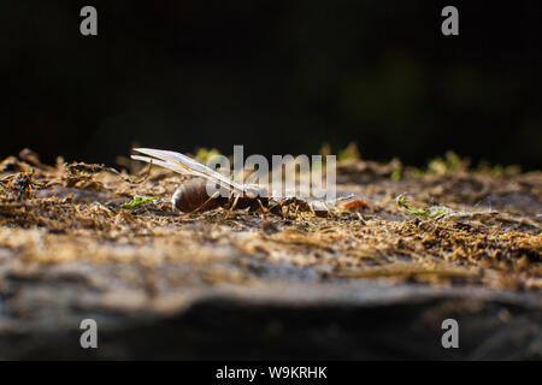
From the viewpoint of this photo, the green sprout @ x=414, y=211 is 0.043 metres away.
Physically, the brown ant body @ x=223, y=189 is about 0.014 metres in length.
